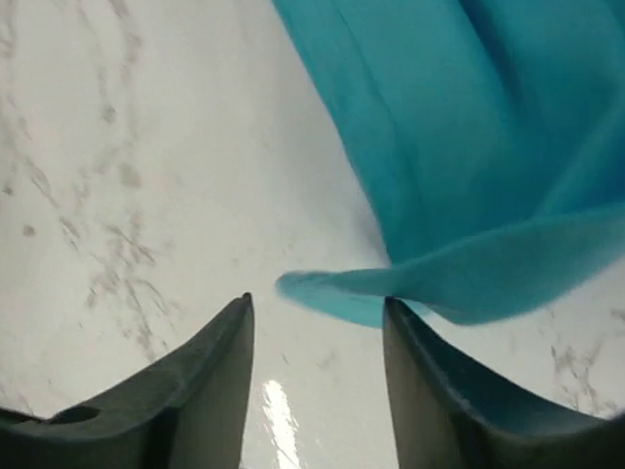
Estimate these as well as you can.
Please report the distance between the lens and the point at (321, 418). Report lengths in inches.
~10.1 in
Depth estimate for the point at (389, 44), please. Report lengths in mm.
~180 mm
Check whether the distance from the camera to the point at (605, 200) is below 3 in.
Nope
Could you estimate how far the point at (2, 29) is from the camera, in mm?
~264 mm
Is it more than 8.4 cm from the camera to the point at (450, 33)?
Yep
